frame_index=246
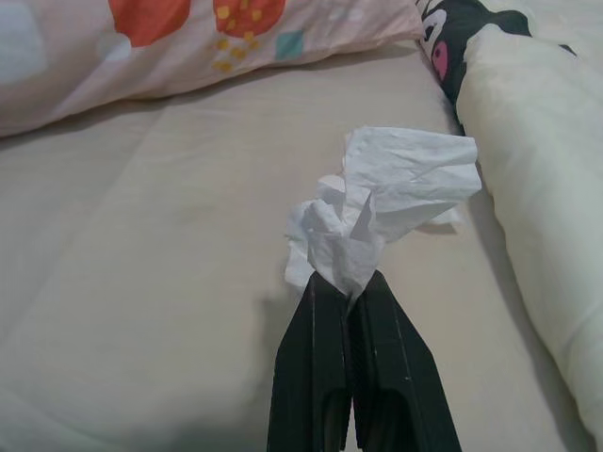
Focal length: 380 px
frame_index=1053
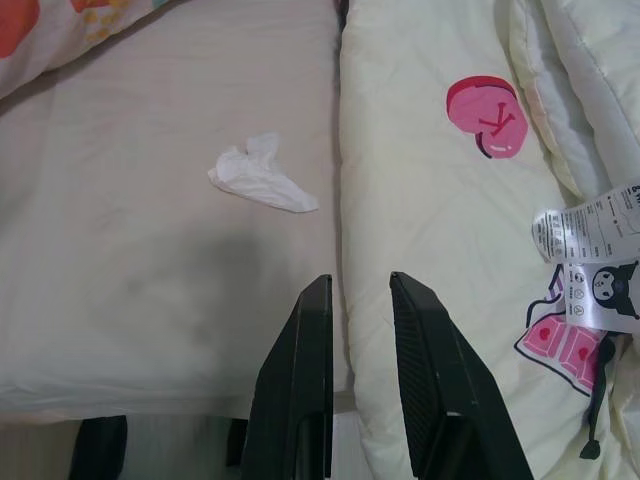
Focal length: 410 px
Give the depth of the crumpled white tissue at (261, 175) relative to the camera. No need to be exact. 13 in
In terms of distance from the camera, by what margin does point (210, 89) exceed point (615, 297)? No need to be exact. 3 in
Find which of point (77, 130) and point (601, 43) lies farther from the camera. point (77, 130)
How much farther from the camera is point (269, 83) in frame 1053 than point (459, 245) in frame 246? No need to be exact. 5 in
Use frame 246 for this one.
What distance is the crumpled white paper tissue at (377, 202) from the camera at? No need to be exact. 4 in
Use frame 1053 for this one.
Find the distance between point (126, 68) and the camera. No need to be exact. 14 in
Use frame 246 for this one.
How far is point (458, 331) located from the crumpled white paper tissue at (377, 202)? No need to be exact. 5 in
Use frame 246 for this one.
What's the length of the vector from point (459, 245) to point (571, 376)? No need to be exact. 3 in
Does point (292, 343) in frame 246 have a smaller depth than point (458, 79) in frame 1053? yes
